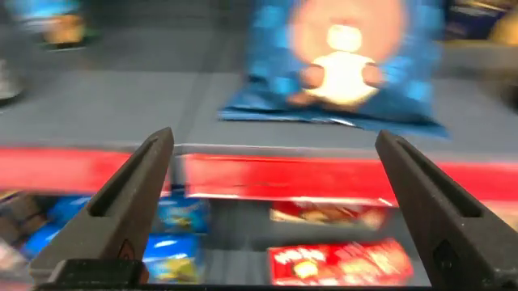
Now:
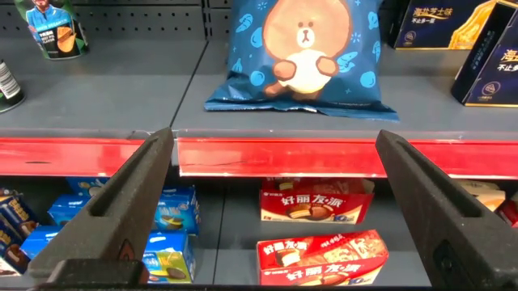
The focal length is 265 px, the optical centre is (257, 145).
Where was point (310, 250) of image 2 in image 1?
[327, 261]
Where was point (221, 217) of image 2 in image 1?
[231, 219]
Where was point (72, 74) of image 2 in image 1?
[71, 70]
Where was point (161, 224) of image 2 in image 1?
[169, 223]
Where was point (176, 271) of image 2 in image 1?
[186, 276]
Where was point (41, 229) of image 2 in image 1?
[47, 228]
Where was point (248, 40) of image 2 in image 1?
[272, 37]
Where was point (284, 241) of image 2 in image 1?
[298, 248]
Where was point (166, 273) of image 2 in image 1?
[175, 276]
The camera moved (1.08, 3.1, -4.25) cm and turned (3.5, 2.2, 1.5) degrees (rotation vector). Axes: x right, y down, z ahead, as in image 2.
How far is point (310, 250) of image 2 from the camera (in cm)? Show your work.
Same point in image 1: (327, 261)
Lens distortion: small
Without the rotation = (327, 261) rotated by (-3.5, -2.2, -1.5) degrees = (321, 278)
Shift in y = 278 − 250 = 28 px
Pixels from centre = 278 − 145 = 133 px
Depth = (focal length × move down − pixels from centre × move ahead) ÷ shift = (265 × 3.1 − 133 × (-4.25)) ÷ 28 = (821.5 − (-565.25)) ÷ 28 = 1386.75 ÷ 28 = 49.5 cm
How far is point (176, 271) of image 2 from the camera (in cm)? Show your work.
Same point in image 1: (186, 276)
Lens distortion: small
Without the rotation = (186, 276) rotated by (-3.5, -2.2, -1.5) degrees = (176, 300)
Shift in y = 300 − 271 = 29 px
Pixels from centre = 300 − 145 = 155 px
Depth = (focal length × move down − pixels from centre × move ahead) ÷ shift = (265 × 3.1 − 155 × (-4.25)) ÷ 29 = (821.5 − (-658.75)) ÷ 29 = 1480.25 ÷ 29 = 51.0 cm
